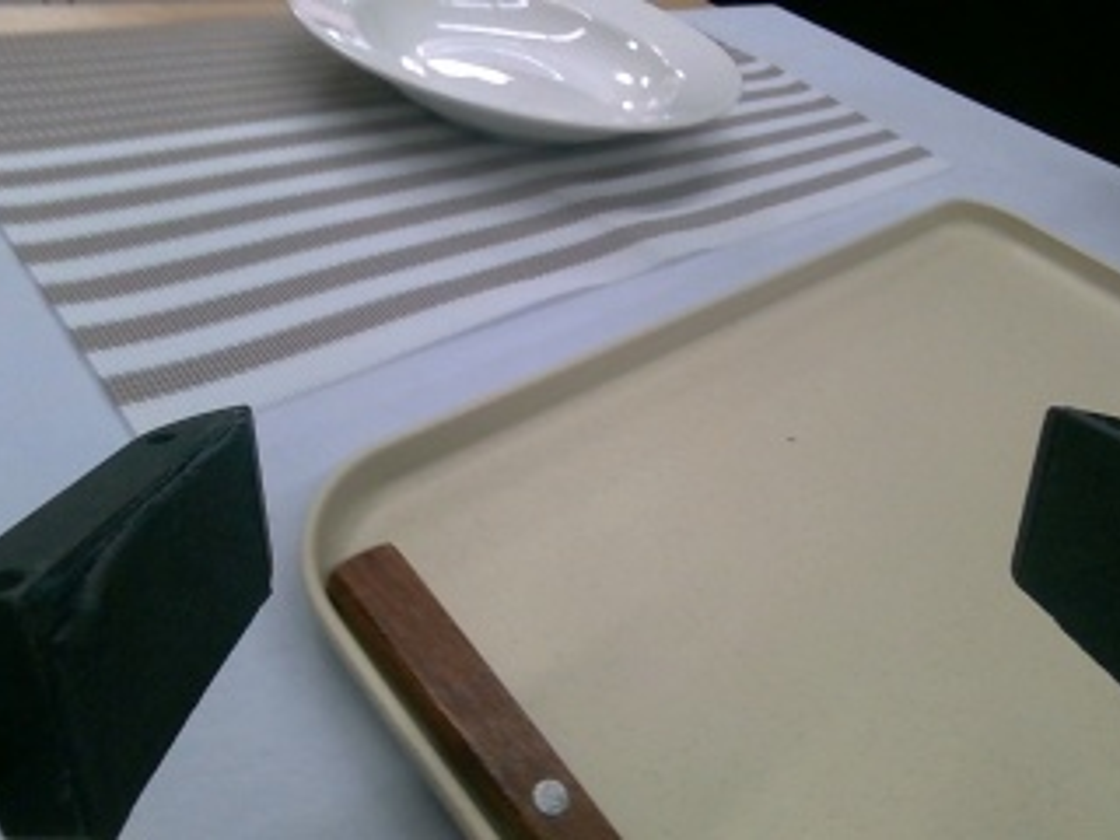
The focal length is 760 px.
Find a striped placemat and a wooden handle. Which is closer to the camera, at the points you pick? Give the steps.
Striped placemat: pixel (264, 225), depth ≈ 25.7 cm
Wooden handle: pixel (491, 743), depth ≈ 13.4 cm
Compare the depths: 13.4 < 25.7
Answer: wooden handle
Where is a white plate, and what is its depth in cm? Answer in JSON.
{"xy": [568, 71], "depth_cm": 40.0}
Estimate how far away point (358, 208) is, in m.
0.277
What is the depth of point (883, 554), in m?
0.206
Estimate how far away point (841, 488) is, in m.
0.221
